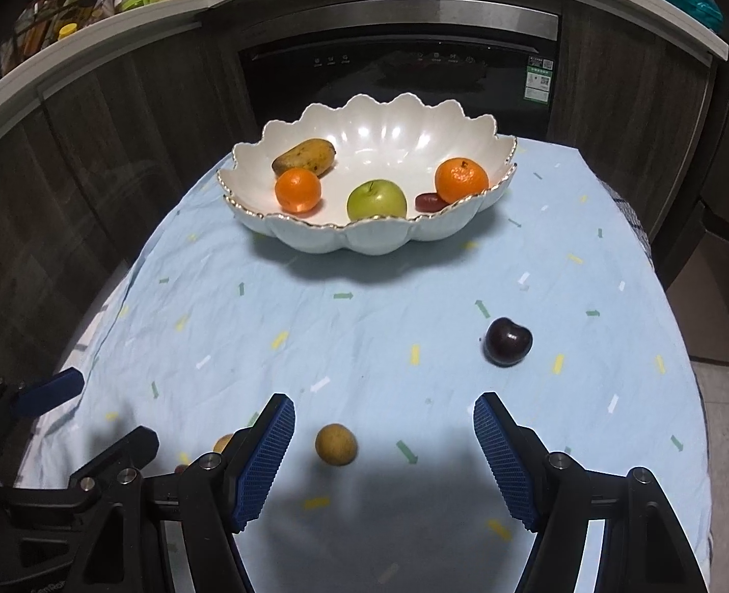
When the spot at (530, 152) and the spot at (442, 281) are compared by distance to the camera, the closer is the spot at (442, 281).
The range from the camera to the spot at (255, 121) is 59.2 cm.
The z-distance from the camera to the spot at (330, 58) is 45.0 cm.
Measured from the camera, the spot at (409, 73) is 44.5 cm away.
The spot at (446, 494) lies at roughly 13.7 cm from the camera.
As far as I can tell, the spot at (605, 305) is 19.4 cm from the camera.
